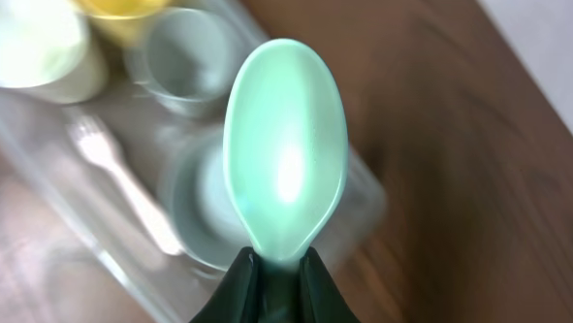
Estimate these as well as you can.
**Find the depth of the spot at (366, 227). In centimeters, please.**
35.5

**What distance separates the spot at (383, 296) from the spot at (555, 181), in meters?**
0.276

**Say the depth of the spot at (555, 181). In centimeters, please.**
41.5

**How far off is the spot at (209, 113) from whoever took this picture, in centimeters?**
32.6

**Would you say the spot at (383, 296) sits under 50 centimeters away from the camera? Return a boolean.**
True

